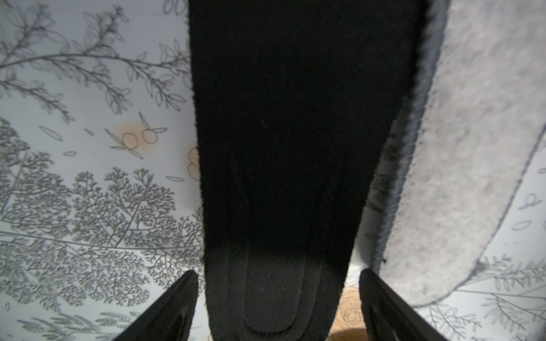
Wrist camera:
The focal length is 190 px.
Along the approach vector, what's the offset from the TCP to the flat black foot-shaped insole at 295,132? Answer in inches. 0.4 in
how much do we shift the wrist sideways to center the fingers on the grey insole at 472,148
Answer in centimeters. right 7.3 cm
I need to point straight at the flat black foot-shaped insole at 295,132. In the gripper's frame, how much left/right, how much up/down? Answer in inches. right 0.3 in and up 2.6 in
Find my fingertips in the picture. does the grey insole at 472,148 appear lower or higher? higher
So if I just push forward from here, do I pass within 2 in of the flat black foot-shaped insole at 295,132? no
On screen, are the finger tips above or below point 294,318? above
